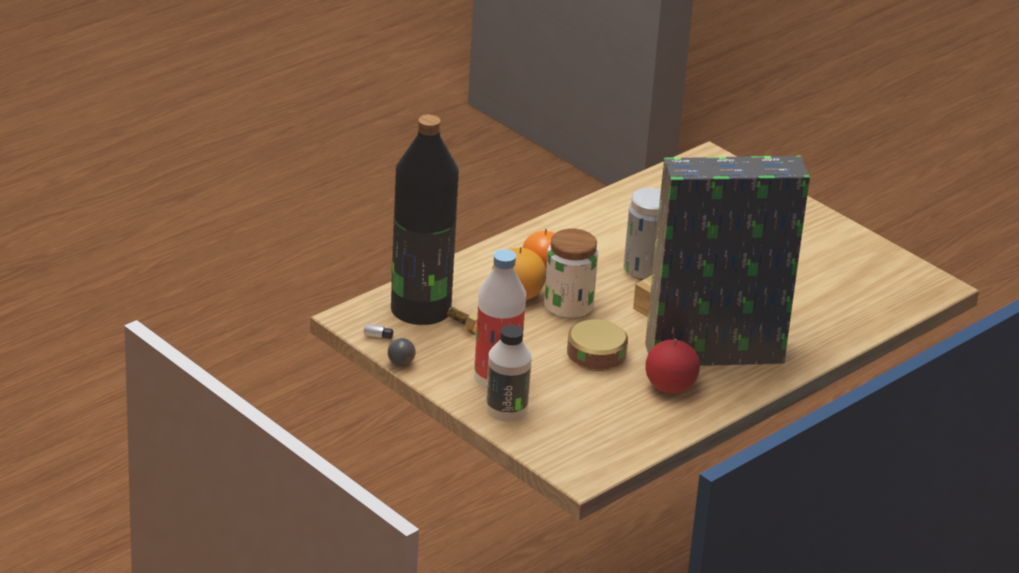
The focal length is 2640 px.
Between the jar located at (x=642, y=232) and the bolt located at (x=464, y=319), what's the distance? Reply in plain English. About 1.0 feet, straight-line.
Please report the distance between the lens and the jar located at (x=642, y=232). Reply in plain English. About 12.6 feet from the camera.
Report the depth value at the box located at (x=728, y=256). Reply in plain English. It's about 11.9 feet away.
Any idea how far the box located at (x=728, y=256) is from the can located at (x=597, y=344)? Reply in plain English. roughly 0.7 feet
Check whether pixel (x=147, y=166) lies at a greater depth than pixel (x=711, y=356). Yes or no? Yes
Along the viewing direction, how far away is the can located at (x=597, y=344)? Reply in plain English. 12.1 feet from the camera.
